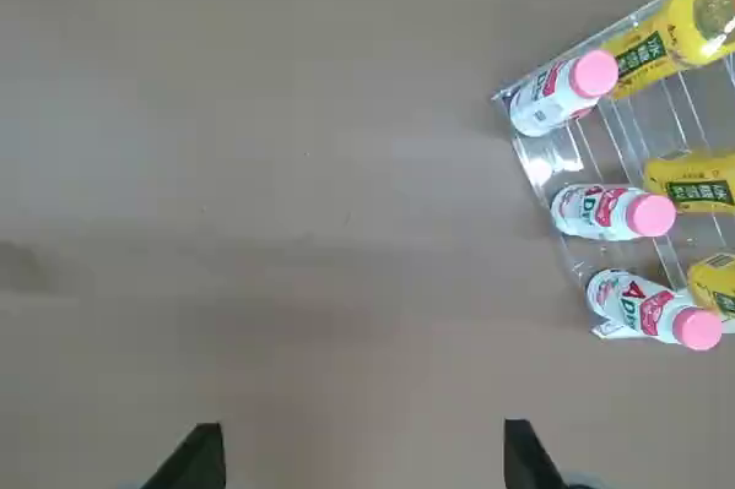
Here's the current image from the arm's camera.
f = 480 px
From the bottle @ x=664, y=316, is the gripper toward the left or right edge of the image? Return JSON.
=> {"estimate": "left"}
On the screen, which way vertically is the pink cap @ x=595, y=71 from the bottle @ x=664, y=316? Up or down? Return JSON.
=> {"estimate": "up"}
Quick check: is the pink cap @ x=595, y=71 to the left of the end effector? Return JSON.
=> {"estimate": false}
